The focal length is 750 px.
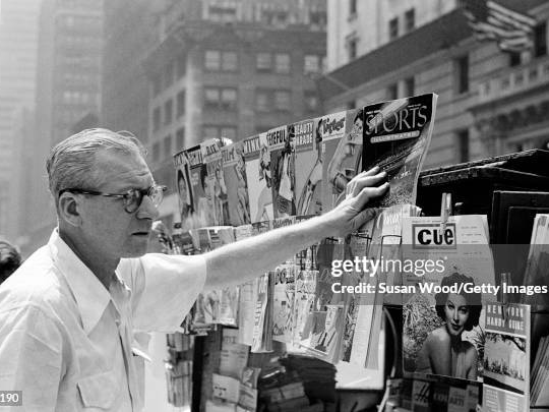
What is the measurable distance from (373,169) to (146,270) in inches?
32.2

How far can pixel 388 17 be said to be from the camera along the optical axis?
2791 centimetres

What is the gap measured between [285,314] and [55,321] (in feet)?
4.72

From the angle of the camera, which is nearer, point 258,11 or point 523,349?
point 523,349

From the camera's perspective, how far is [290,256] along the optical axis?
2583 millimetres

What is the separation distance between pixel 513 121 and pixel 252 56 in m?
34.5

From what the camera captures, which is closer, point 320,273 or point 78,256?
point 78,256

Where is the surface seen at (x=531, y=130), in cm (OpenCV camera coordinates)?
(735, -216, 2161)

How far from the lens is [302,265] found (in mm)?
2938

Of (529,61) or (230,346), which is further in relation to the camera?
(529,61)

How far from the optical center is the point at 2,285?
180 centimetres

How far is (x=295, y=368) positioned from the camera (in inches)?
151

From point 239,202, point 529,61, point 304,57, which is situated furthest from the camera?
point 304,57

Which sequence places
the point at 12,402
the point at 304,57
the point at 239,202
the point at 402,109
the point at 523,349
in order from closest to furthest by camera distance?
the point at 12,402 < the point at 523,349 < the point at 402,109 < the point at 239,202 < the point at 304,57

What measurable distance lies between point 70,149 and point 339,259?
112cm

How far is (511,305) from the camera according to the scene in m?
2.05

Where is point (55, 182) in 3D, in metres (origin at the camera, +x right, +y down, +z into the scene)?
(-0.58, -0.06, 1.97)

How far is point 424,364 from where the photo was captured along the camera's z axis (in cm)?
231

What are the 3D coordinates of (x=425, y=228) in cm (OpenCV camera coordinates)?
(46, 7, 230)

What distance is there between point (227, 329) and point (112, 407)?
1943 mm

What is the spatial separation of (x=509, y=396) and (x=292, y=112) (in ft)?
174

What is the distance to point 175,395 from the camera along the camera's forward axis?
428 cm

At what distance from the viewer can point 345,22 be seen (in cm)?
3100
